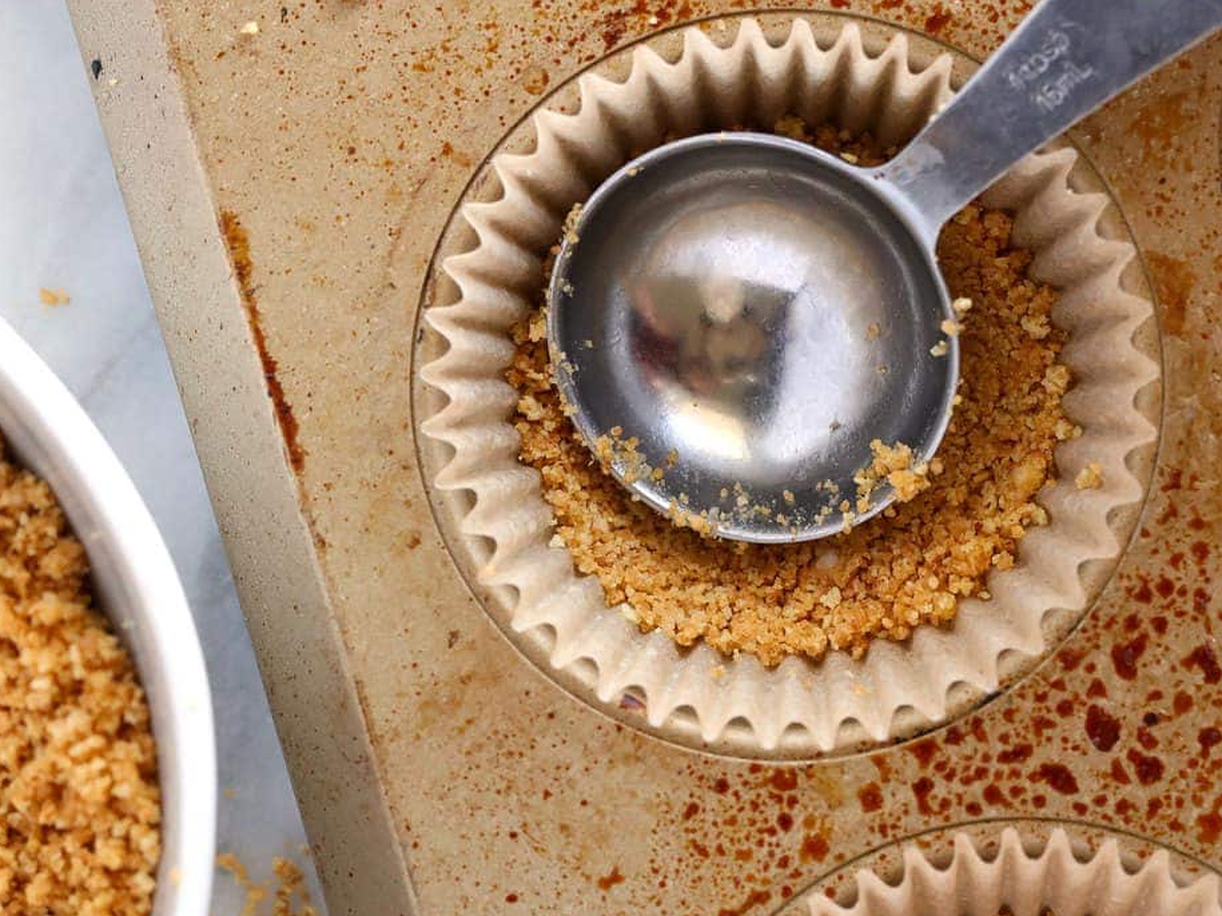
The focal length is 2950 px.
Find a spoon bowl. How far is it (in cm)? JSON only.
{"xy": [753, 337], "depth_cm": 28.0}
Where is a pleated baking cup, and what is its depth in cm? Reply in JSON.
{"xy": [514, 490], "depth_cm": 28.3}
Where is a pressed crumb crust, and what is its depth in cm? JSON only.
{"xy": [884, 546], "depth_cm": 29.0}
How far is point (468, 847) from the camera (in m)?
0.278
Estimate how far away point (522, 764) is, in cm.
27.9
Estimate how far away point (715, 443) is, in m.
0.281
